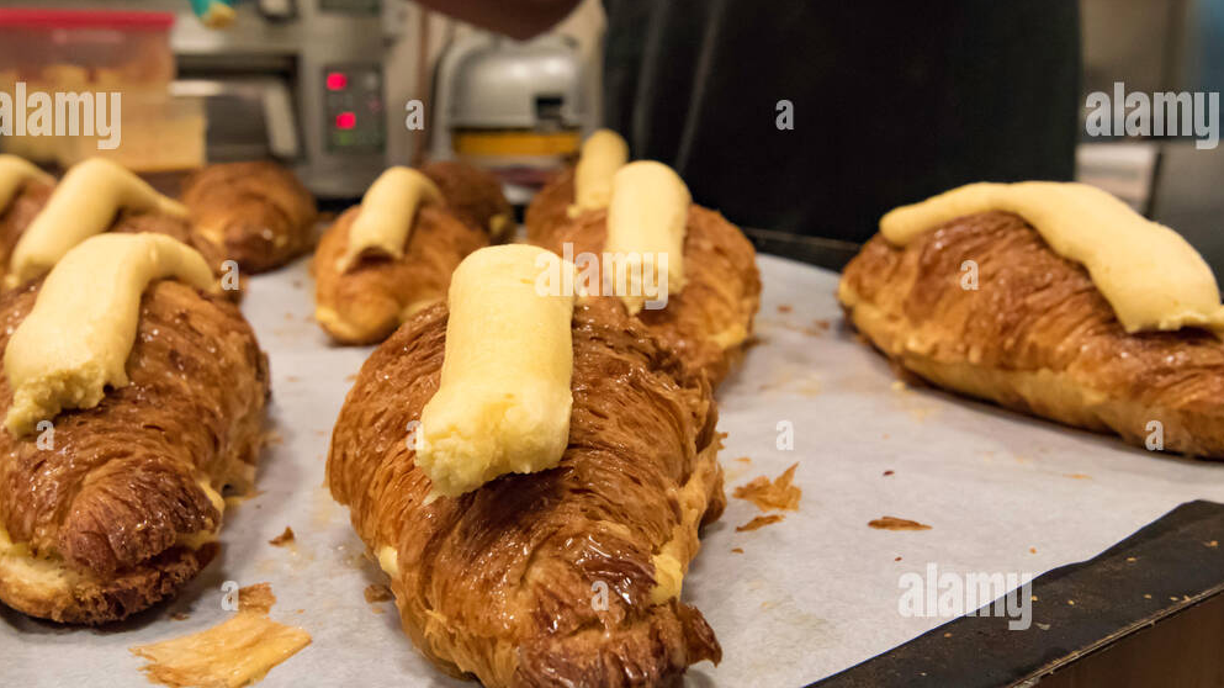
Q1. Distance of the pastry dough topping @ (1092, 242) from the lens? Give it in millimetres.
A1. 464mm

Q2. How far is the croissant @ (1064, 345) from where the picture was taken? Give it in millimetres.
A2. 454mm

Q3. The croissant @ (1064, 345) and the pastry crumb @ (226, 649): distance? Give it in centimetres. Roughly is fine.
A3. 27cm

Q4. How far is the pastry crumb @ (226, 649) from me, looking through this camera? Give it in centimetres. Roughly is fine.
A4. 34cm

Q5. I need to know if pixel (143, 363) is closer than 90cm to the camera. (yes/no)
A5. yes

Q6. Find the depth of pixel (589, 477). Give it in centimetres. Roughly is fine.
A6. 33cm

